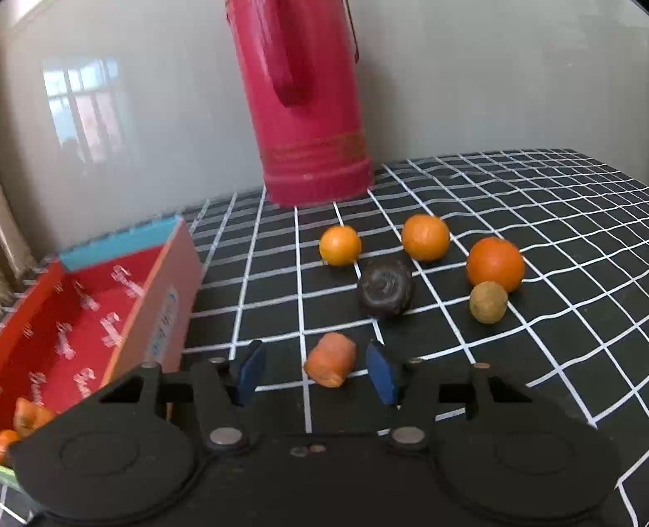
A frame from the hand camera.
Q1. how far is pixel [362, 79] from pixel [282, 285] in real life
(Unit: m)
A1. About 0.376 m

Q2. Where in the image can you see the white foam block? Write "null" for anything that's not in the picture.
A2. null

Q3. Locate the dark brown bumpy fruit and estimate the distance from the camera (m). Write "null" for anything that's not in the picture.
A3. [385, 292], 0.188 m

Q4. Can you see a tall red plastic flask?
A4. Yes

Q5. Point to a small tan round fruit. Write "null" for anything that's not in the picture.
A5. [488, 303]

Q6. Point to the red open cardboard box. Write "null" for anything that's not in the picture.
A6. [77, 325]

